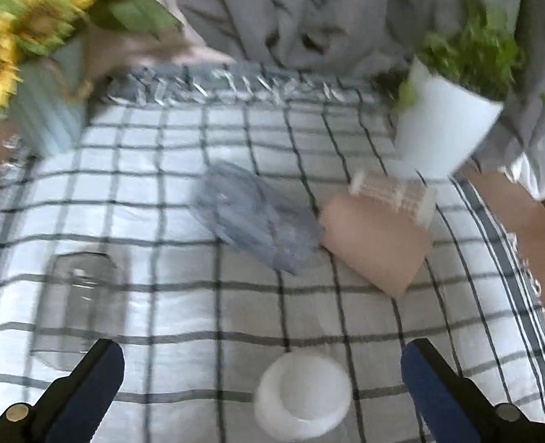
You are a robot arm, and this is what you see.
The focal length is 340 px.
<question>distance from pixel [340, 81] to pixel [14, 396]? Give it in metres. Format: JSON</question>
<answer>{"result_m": 0.610}</answer>
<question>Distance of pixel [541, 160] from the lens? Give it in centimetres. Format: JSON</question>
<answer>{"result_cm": 46.9}</answer>
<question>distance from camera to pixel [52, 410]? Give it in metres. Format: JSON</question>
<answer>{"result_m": 0.060}</answer>
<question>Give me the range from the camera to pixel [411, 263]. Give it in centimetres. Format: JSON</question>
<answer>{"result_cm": 27.6}</answer>
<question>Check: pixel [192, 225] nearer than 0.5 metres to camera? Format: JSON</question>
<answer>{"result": true}</answer>
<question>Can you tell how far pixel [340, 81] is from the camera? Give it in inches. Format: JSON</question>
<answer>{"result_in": 20.8}</answer>
